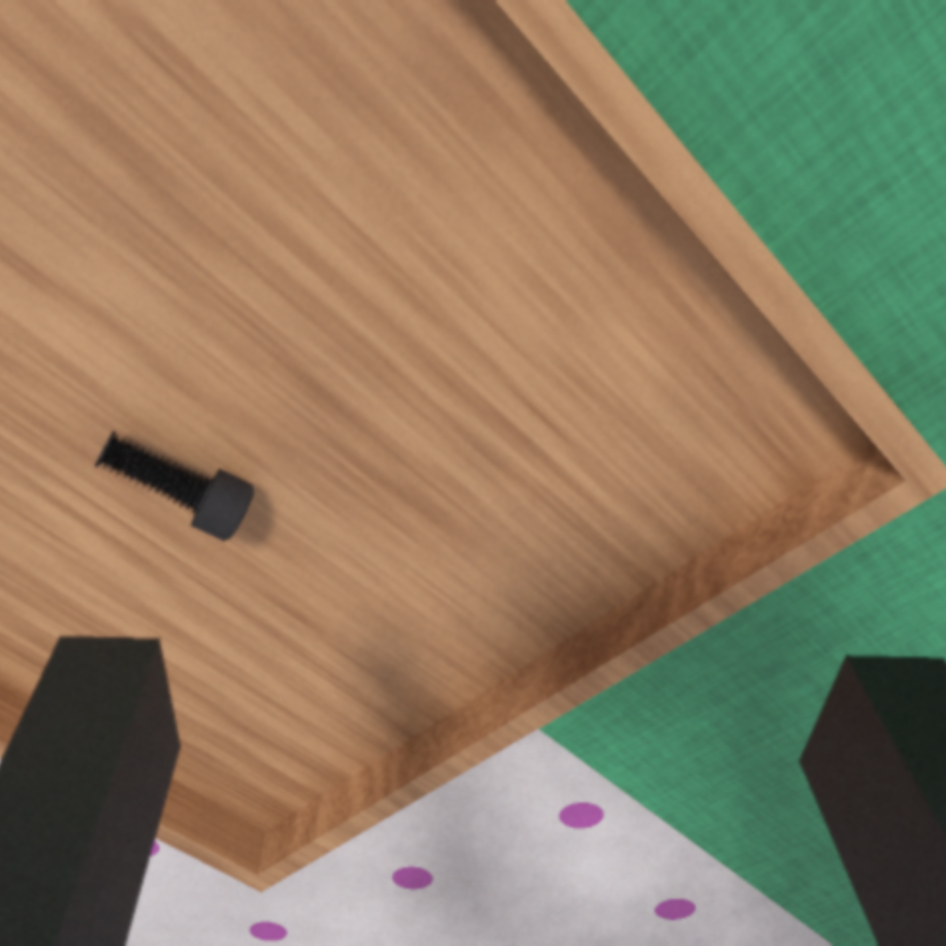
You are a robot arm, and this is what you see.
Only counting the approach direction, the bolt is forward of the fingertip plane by 7 centimeters.
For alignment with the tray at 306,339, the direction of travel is left.
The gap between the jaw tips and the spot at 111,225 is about 10 centimeters.
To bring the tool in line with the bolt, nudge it left.
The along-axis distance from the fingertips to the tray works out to 7 centimeters.
